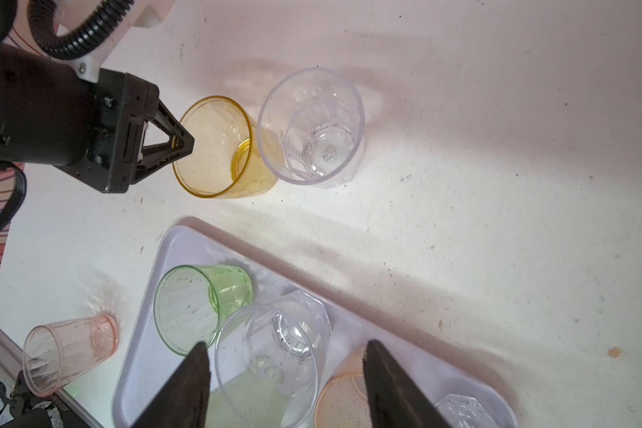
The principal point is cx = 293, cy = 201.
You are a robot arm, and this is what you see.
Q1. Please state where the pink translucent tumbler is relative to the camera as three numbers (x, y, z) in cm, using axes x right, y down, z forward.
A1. (-26.2, 16.3, 32.4)

